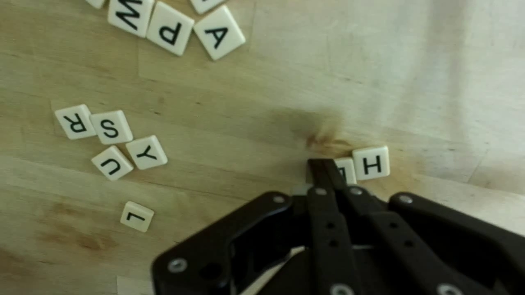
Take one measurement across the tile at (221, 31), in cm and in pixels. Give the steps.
Real size ≈ 1.9 cm
Edge pixels: (202, 44), (236, 22)
Apparent size = √((236 − 202)² + (44 − 22)²) = 40 px
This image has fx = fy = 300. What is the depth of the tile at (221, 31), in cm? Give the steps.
Depth = focal length × real size / apparent size = 300 × 1.9 / 40 = 14.2 cm
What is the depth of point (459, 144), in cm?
16.1
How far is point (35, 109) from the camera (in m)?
0.174
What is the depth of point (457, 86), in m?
0.147
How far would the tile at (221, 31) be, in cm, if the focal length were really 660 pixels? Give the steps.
Depth = focal length × real size / apparent size = 660 × 1.9 / 40 = 31.4 cm
